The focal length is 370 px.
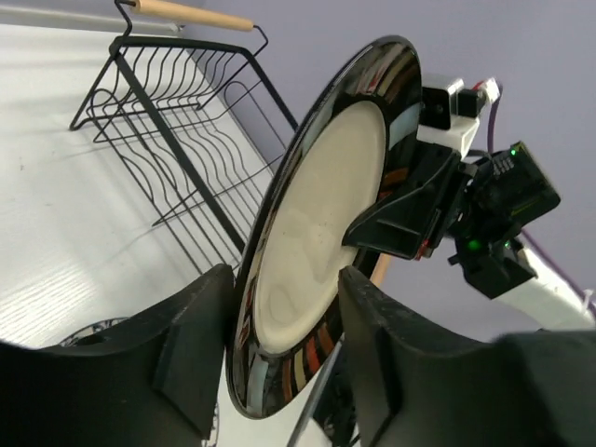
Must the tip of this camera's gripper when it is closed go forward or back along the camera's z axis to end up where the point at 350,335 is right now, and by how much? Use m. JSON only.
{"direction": "back", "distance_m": 0.031}

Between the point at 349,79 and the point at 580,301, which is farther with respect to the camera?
the point at 580,301

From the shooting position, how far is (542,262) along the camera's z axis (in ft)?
1.41

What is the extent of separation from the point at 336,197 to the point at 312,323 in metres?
0.09

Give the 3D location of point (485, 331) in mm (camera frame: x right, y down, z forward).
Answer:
(427, 239, 836)

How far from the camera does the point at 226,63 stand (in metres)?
0.81

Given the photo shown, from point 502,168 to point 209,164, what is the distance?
0.49 metres

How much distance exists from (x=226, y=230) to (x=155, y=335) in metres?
0.35

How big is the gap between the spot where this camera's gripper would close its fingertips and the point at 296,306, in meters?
0.09

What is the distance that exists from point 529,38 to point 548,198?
1.379 feet

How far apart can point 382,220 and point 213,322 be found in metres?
0.20

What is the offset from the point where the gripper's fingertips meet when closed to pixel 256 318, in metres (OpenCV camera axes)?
(-0.016, 0.028, 0.027)

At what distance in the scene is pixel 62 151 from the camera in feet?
1.50

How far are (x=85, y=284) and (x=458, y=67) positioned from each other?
0.69m

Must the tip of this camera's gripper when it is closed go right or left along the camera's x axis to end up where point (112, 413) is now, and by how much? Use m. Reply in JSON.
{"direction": "left", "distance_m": 0.025}

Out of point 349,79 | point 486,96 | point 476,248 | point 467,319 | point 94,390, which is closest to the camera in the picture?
point 94,390

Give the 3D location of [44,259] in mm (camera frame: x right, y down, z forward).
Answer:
(-277, 33, 388)

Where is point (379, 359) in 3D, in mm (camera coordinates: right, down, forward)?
(16, 27, 75)

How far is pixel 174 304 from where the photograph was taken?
3.88 inches

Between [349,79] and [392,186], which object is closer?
[349,79]

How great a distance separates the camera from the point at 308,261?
23.3 centimetres

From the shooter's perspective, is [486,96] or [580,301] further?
[580,301]

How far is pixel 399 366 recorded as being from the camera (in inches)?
2.38

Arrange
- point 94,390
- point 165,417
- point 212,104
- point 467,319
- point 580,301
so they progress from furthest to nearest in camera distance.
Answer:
point 467,319
point 212,104
point 580,301
point 165,417
point 94,390

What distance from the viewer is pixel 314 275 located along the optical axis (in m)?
0.25

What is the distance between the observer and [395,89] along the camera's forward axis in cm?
20.6

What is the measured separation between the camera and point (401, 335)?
0.08 meters
